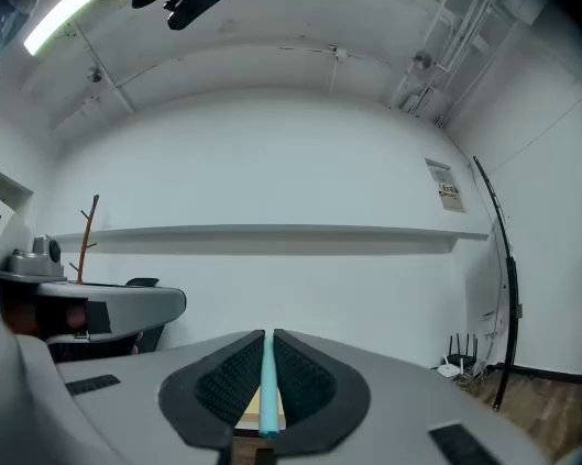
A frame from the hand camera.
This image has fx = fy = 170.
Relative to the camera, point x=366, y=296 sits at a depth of 107.9 centimetres.
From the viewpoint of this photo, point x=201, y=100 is 135.3 centimetres away.
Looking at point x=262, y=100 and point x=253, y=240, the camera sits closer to point x=253, y=240.
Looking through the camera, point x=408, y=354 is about 96.6 centimetres away.
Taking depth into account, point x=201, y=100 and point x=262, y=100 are 64.4 centimetres apart.
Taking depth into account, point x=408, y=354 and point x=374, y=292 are 60.8 centimetres apart.
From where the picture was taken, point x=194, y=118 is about 124.8 centimetres away.
